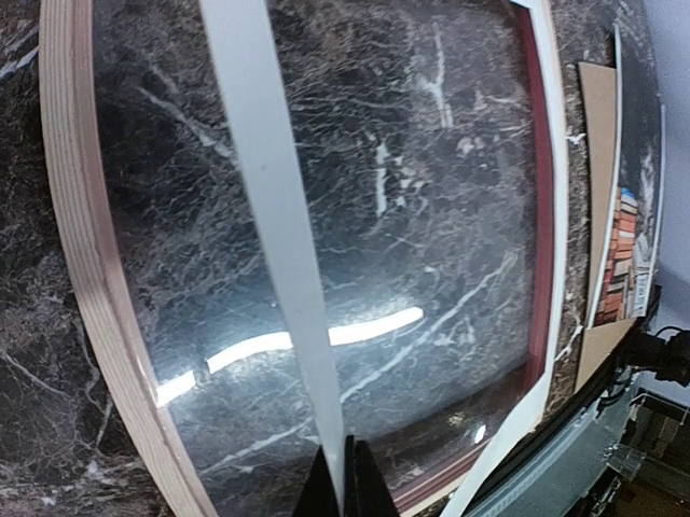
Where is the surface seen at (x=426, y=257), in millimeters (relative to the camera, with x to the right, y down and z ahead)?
(55, -1, 220)

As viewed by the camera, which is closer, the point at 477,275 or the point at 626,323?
the point at 477,275

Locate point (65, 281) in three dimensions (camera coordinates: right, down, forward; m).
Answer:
(-0.116, 0.009, 0.130)

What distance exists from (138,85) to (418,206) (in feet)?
0.525

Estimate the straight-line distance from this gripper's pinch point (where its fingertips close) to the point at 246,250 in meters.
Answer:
0.104

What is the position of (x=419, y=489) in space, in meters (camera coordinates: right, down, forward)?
(0.070, 0.190, 0.261)

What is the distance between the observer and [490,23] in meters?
0.213

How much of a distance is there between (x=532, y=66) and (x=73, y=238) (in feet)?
1.043

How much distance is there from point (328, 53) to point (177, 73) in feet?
0.245

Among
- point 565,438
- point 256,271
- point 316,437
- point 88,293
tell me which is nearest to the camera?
point 88,293

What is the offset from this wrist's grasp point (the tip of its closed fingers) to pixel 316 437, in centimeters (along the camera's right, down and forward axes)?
(-1.4, 5.4, 11.5)

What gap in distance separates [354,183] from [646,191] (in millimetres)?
529

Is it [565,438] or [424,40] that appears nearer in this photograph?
[424,40]

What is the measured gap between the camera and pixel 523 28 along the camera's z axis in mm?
230

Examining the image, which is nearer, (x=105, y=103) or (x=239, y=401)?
(x=105, y=103)

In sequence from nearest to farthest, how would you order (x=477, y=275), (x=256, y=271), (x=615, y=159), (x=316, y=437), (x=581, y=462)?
(x=256, y=271)
(x=316, y=437)
(x=477, y=275)
(x=615, y=159)
(x=581, y=462)

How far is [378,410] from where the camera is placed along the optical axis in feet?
0.749

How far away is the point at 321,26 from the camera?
6.32 inches

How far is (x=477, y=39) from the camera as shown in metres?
0.210

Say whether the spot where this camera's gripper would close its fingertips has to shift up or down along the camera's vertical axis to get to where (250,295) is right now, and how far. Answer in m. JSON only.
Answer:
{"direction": "up", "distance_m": 0.037}

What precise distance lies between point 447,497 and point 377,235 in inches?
10.55

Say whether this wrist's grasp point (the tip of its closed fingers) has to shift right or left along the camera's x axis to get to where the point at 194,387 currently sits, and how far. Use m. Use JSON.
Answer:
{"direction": "left", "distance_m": 0.072}

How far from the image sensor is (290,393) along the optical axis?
19.3cm

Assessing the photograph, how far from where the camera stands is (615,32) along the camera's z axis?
316 mm

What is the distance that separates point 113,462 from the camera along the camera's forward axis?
0.151 metres

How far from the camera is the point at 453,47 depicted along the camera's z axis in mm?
202

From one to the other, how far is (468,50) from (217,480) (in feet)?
1.021
